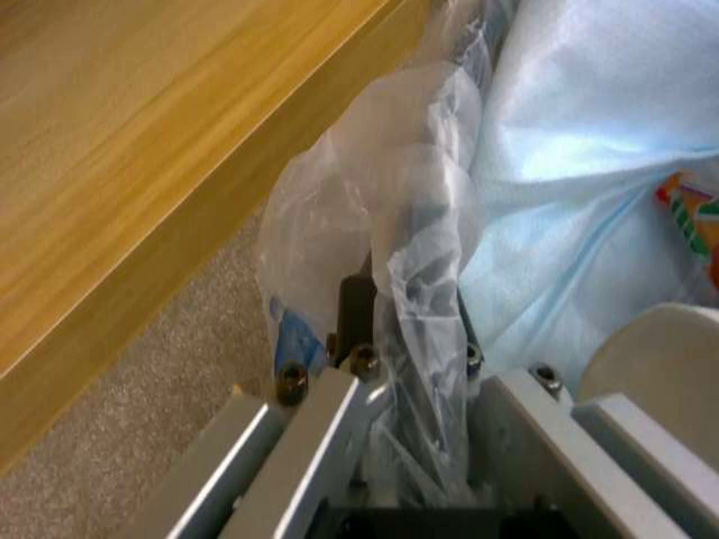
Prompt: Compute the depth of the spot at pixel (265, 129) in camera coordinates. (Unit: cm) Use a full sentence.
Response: The spot at pixel (265, 129) appears at a camera distance of 30.2 centimetres.

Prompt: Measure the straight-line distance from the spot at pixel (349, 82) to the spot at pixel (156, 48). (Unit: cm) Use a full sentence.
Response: As the crow flies, the spot at pixel (349, 82) to the spot at pixel (156, 48) is 16.7 centimetres.

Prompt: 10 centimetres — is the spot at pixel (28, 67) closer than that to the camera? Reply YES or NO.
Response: NO.

